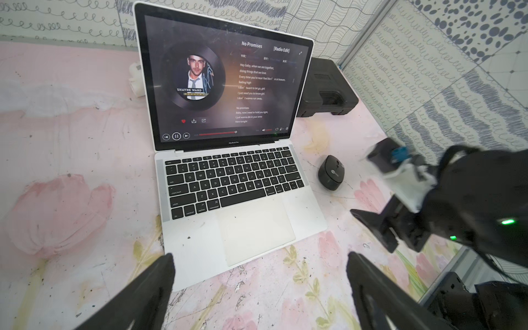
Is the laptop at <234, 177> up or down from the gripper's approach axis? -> Down.
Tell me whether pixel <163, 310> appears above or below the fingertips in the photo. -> Below.
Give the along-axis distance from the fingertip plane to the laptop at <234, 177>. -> 25.2 centimeters.
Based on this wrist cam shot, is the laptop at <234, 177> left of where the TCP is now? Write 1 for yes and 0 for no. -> 1
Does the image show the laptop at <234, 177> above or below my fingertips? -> Above.
